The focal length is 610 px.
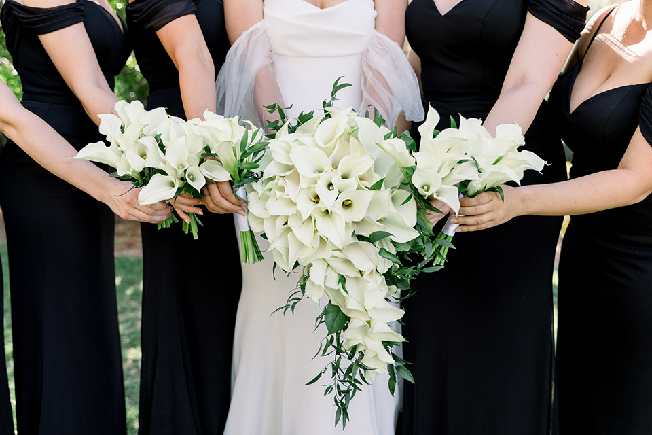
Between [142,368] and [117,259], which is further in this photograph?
[117,259]

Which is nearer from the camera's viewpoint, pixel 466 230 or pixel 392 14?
pixel 466 230

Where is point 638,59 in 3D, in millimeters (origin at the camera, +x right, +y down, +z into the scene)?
(1219, -617, 2396)

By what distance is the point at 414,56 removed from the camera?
3.04m

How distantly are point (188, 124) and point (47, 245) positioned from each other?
4.49 ft

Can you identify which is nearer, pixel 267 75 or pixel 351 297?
pixel 351 297

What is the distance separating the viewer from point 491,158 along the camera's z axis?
170cm

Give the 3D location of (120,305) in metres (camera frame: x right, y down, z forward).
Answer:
(-2.05, 0.88, 6.11)

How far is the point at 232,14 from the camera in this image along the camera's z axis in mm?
2639

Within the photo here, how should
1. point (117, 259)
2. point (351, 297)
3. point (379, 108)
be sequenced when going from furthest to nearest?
point (117, 259), point (379, 108), point (351, 297)

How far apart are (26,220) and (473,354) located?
2070 mm

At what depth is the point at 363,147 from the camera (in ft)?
5.39

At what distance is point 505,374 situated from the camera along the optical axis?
2621 millimetres

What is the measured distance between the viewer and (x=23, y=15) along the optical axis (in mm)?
2574

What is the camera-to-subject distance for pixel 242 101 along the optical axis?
8.49 ft

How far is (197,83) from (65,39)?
0.60 m

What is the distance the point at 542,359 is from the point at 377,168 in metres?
1.40

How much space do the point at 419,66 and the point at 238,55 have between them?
3.07ft

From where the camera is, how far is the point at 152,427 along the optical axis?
2.80 m

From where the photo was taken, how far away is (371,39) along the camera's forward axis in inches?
102

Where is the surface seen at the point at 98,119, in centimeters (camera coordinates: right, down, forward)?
(-93, -40, 252)

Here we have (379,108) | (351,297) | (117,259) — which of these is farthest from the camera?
(117,259)

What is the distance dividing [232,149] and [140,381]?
60.6 inches
